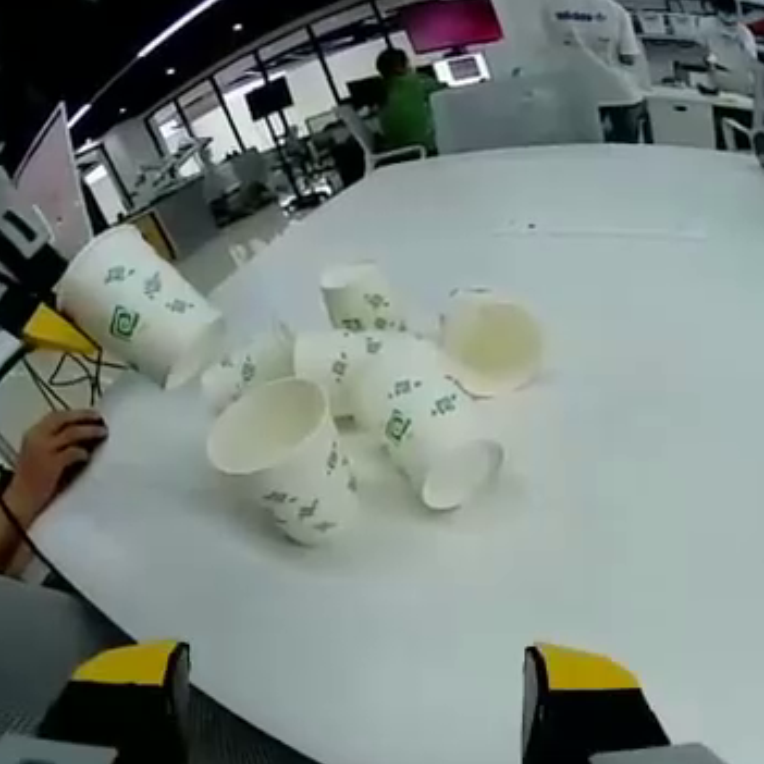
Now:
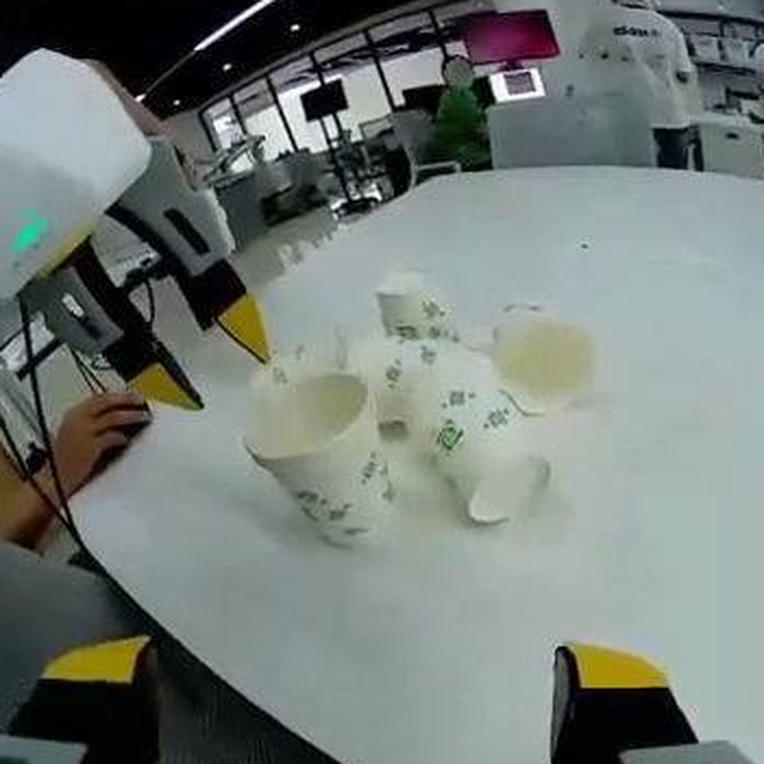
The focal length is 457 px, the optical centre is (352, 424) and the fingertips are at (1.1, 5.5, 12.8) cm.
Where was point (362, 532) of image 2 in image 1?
[330, 526]
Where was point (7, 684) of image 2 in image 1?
out of view
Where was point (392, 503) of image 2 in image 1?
[356, 494]
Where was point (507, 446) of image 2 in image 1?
[457, 432]
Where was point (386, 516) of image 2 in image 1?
[344, 511]
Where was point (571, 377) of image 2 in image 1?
[520, 357]
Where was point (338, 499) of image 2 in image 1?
[307, 494]
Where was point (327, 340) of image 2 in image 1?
[277, 338]
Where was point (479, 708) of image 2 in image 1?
[448, 700]
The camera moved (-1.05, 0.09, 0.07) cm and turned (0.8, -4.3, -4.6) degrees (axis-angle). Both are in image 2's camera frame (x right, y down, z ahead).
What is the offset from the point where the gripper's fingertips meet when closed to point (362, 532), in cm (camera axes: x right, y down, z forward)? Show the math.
Same point in image 1: (330, 526)
Lens distortion: too large to triangulate
Depth by eye ≈ 26.7 cm
Right of the camera = (x − centre x) × depth ÷ focal length = (362 − 352) × 26.7 ÷ 457 = 0.6 cm
Down from the camera = (y − centre y) × depth ÷ focal length = (532 − 424) × 26.7 ÷ 457 = 6.3 cm
Offset = (right, down, depth) − fingertips = (0.6, 6.3, 26.7) − (1.1, 5.5, 12.8) = (-0.5, 0.8, 13.9) cm
Would closing now pinch that exact spot? no
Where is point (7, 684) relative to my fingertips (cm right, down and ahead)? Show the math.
Same point in image 1: out of view, so can't triangulate
Depth by eye ≈ 16.1 cm
Right of the camera ≈ -18.4 cm
Down from the camera ≈ 13.8 cm
Offset = (right, down, depth) − fingertips = (-18.4, 13.8, 16.1) − (1.1, 5.5, 12.8) = (-19.5, 8.3, 3.3) cm
Would closing now pinch that exact spot? no
